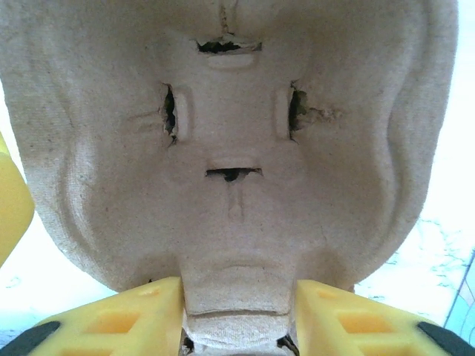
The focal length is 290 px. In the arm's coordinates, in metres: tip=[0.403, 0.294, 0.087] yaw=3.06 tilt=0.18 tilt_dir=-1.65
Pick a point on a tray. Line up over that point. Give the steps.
Tray: pixel (230, 133)
Spot straight below the gripper: (239, 293)
Error right in the image: about -0.003 m
Error up in the image: about 0.048 m
Image right, in the arm's axes = (cos(yaw), sin(yaw)) = (cos(3.06), sin(3.06)) = (-0.997, 0.082)
Image up, in the arm's axes = (-sin(yaw), cos(yaw)) = (-0.082, -0.997)
Move = error right * image right + error up * image up = -0.003 * (-0.997, 0.082) + 0.048 * (-0.082, -0.997) = (-0.001, -0.048) m
Target = tip + move = (0.403, 0.294) + (-0.001, -0.048) = (0.402, 0.246) m
Length of the move = sqrt((-0.001)^2 + (-0.048)^2) = 0.048 m
Lined up before moving (within 0.02 m)? 0.048 >= 0.02, so no
